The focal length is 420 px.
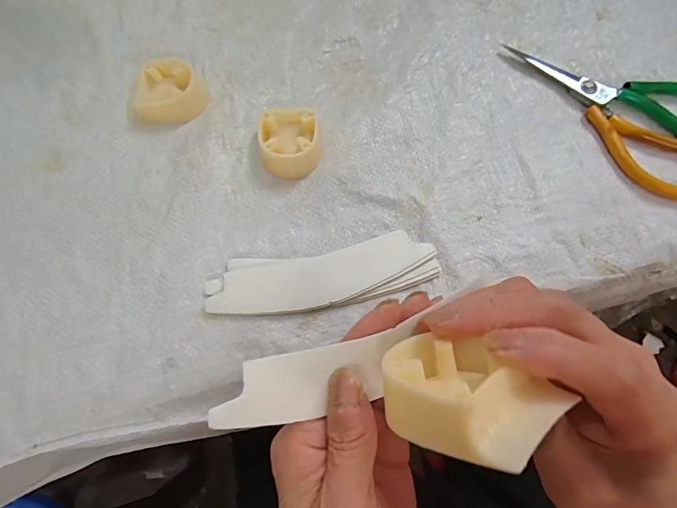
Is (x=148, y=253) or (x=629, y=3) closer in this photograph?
(x=148, y=253)

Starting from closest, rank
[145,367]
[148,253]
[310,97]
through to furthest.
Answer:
[145,367], [148,253], [310,97]

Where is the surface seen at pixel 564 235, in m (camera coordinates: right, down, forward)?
(0.165, -0.013, 0.304)

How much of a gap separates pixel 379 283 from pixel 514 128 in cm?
17.2

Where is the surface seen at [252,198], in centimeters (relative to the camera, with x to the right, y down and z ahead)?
(-6.5, -4.2, 31.6)

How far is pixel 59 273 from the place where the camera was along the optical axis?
0.981 ft

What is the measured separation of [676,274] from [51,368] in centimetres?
44.4

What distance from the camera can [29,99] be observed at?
0.350 metres

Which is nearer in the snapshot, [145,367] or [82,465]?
[145,367]

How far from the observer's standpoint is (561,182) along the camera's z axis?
31.6 cm

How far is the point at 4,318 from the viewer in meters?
0.287

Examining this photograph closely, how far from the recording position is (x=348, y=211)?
0.312 metres

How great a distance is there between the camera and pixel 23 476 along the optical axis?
296mm

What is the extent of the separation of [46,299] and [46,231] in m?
0.053

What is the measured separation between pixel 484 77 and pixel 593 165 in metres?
0.113

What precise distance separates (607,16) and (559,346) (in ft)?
1.240

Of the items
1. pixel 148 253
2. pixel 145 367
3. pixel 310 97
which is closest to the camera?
pixel 145 367

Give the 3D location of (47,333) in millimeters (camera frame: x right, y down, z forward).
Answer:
(-197, 54, 282)

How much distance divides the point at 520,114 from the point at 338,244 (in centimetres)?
18.5

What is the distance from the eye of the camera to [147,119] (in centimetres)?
33.7

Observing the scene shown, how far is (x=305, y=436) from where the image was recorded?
0.568ft

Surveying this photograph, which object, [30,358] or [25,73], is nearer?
[30,358]

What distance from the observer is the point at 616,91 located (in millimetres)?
332
